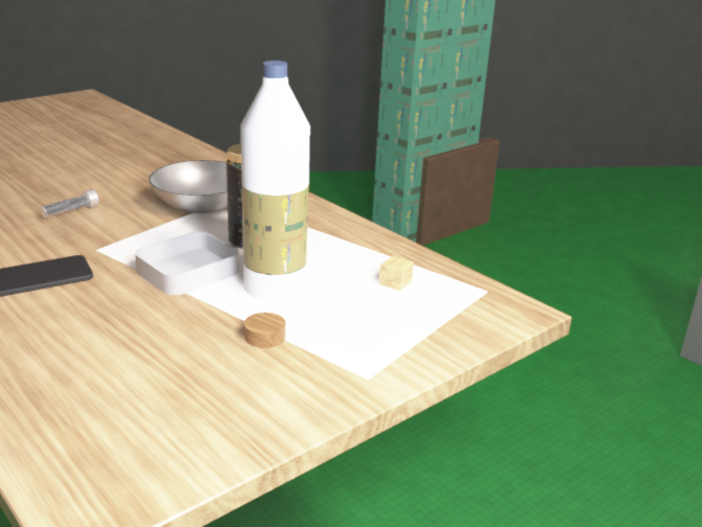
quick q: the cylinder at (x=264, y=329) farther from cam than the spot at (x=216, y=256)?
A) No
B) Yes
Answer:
A
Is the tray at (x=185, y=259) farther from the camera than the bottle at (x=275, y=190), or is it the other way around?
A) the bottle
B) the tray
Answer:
B
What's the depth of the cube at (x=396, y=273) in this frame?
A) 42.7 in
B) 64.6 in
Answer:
A
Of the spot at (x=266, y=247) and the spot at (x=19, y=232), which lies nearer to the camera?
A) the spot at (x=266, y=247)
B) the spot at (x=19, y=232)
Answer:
A
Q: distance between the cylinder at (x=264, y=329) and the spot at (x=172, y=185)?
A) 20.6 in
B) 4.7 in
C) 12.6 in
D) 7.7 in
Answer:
A
